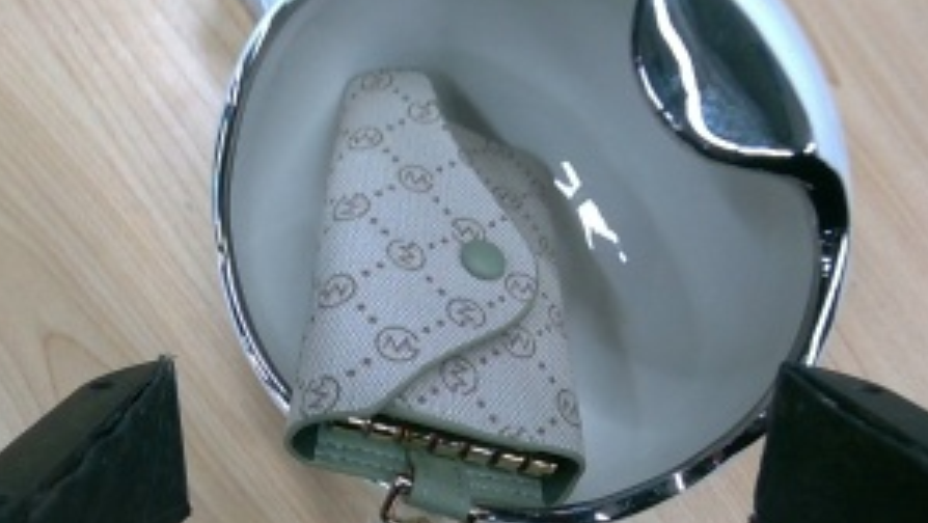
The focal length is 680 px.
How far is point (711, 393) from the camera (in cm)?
14.3
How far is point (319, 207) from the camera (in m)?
0.171
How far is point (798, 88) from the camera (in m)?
0.112
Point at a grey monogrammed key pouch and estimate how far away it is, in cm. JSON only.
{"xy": [437, 387], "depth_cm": 13.2}
